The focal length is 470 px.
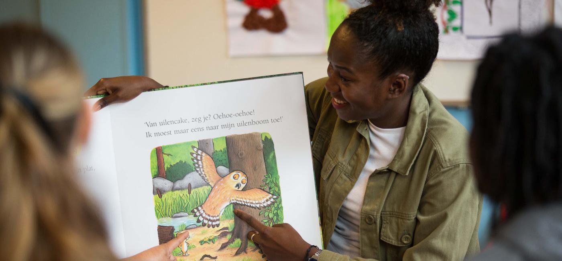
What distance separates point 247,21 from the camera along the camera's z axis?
2115 millimetres

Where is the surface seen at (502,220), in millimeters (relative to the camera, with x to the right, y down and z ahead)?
(338, 138, 716)

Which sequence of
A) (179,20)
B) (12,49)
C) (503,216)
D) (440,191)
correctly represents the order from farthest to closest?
(179,20) > (440,191) > (503,216) > (12,49)

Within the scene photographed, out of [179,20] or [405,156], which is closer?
[405,156]

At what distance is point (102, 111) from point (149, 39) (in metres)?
0.97

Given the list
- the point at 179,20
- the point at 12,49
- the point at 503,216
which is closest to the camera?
the point at 12,49

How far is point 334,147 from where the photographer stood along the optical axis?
1.33 meters

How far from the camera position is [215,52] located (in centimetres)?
213

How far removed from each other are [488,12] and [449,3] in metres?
0.21

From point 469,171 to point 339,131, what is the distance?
14.6 inches

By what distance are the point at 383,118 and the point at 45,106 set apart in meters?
0.90

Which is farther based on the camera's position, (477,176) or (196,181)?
(196,181)

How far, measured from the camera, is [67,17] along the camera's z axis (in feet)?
6.71

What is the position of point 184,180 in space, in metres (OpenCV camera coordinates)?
(-0.25, 0.13, 1.22)

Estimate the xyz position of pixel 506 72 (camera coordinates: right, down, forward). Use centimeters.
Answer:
(32, -8, 66)

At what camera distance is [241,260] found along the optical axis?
1.22m

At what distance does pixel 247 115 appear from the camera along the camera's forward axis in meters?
1.27

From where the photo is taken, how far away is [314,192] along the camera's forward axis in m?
1.27

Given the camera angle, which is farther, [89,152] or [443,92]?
[443,92]

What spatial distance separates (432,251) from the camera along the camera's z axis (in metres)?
1.11

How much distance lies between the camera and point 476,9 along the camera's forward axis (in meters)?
2.29

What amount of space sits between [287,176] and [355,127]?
0.81ft

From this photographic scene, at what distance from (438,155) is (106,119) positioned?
0.83 meters
